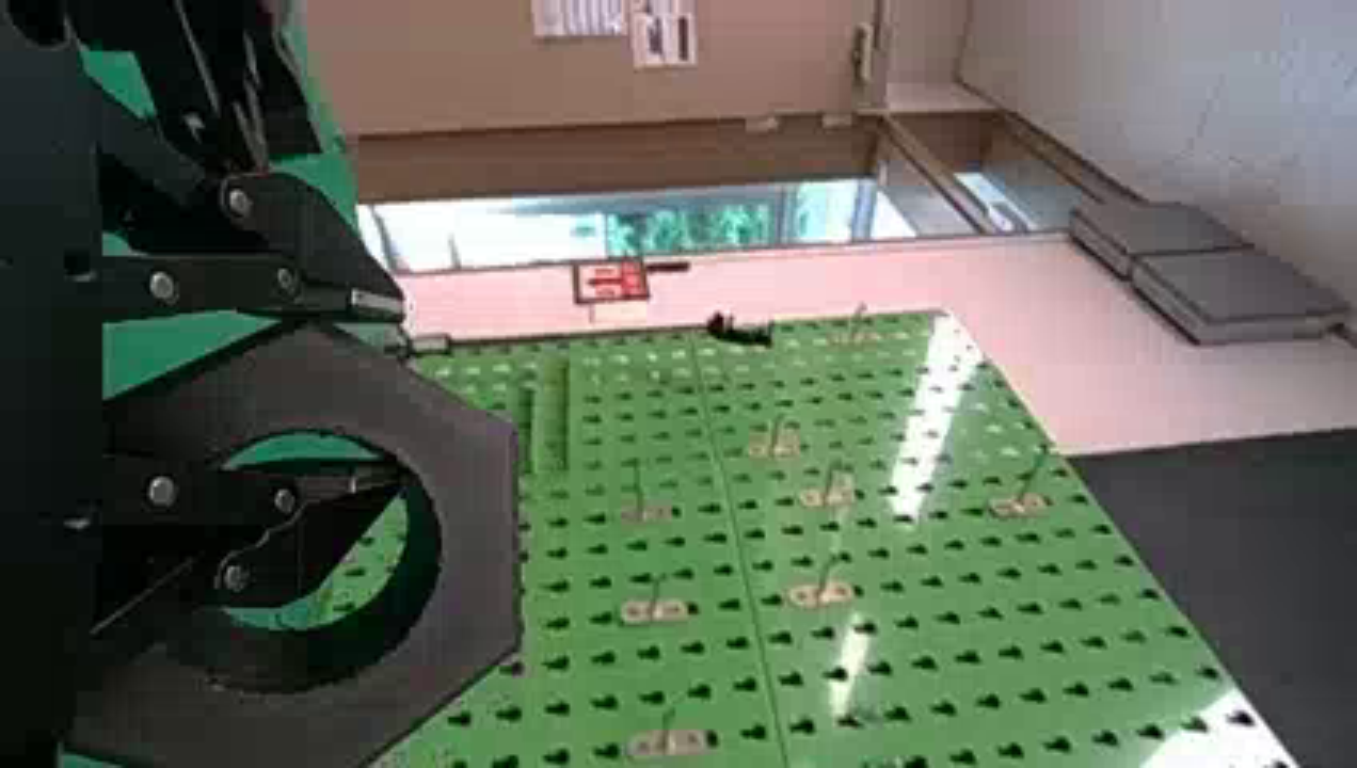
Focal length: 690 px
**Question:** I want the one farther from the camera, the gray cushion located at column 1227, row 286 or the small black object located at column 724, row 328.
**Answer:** the gray cushion

